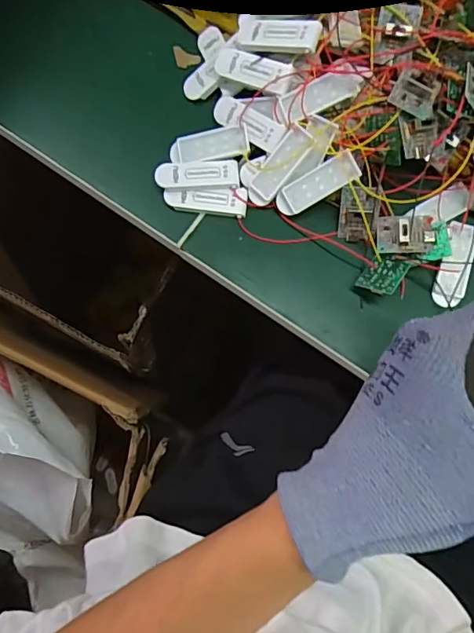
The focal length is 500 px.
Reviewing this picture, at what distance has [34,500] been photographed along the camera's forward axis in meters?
0.612

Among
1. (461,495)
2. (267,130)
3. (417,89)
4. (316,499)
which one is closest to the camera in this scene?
(461,495)

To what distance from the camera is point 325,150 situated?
0.335m

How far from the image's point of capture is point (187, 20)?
0.377 m

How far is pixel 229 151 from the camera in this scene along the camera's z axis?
350 millimetres

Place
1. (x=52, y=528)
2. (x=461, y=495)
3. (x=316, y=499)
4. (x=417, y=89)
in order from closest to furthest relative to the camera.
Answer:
(x=461, y=495)
(x=316, y=499)
(x=417, y=89)
(x=52, y=528)

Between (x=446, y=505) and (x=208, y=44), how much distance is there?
0.339 m

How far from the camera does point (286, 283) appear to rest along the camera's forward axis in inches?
13.74

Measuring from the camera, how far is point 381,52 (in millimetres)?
320

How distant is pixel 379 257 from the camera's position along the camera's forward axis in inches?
13.32

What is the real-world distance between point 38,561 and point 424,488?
0.757 meters

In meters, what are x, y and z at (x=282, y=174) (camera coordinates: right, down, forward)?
(0.030, -0.095, 0.338)

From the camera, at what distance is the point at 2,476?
630 millimetres

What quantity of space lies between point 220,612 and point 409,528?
10.2cm

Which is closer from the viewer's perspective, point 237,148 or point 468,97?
point 468,97

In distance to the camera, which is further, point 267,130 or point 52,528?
point 52,528

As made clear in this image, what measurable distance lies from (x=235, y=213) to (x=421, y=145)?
0.413ft

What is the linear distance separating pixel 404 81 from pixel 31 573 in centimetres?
82.0

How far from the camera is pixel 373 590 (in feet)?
1.223

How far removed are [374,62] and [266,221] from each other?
12.0 centimetres

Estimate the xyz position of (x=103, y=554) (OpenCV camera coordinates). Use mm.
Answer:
(-105, 188, 399)

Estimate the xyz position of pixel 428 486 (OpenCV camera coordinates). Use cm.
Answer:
(6.9, 6.1, 18.1)

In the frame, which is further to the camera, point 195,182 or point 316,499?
point 195,182
